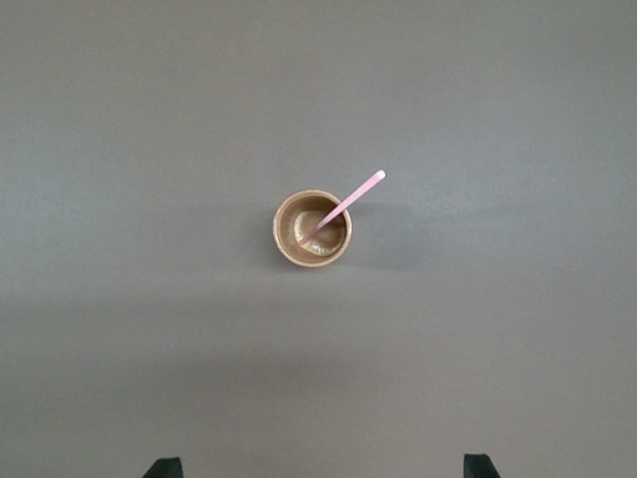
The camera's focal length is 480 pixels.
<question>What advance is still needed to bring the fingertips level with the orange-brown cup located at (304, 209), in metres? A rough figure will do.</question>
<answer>0.41 m</answer>
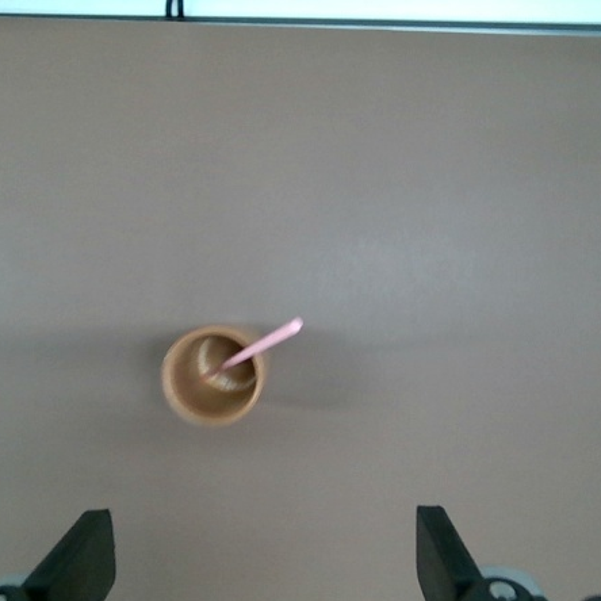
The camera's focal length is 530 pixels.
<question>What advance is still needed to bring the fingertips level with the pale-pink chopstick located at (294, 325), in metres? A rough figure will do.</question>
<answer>0.34 m</answer>
